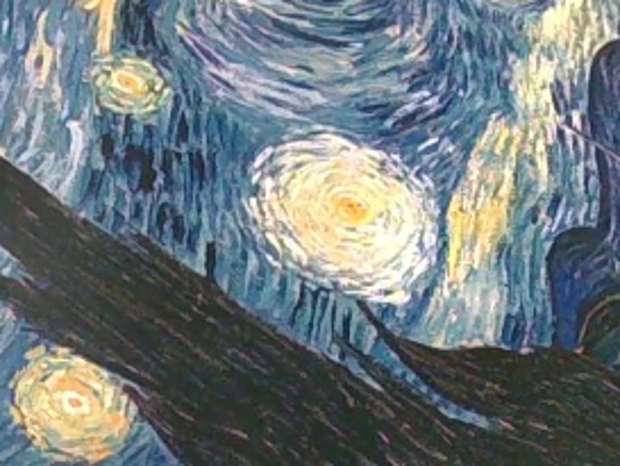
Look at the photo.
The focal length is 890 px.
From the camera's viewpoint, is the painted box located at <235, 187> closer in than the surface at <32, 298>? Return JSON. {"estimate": false}
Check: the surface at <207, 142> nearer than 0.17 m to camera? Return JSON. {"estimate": false}
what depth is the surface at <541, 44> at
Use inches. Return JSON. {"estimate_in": 13.3}
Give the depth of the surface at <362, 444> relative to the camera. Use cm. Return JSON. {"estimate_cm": 21.2}
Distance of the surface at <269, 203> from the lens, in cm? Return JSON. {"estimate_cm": 24.7}
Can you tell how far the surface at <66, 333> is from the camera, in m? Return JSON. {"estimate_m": 0.202}
